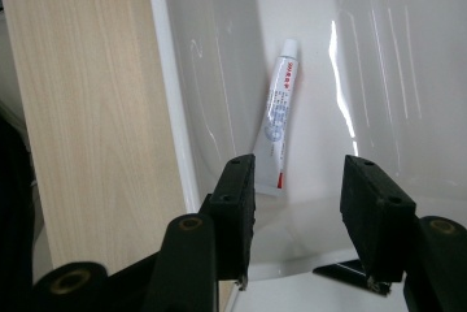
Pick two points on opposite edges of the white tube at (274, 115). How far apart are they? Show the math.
True size ~ 13.2 cm
Edge pixels: (264, 192), (283, 47)
Size in the image = sqrt((283 - 264)**2 + (192 - 47)**2) = 146 px
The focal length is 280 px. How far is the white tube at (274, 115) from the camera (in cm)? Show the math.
Distance from the camera = focal length * true size / size in the image = 280 * 13.2 / 146 = 25.3 cm
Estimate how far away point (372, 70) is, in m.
0.27
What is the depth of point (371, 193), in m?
0.08
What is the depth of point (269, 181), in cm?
25.2
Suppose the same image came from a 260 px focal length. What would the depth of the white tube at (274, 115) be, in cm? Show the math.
Distance from the camera = focal length * true size / size in the image = 260 * 13.2 / 146 = 23.5 cm
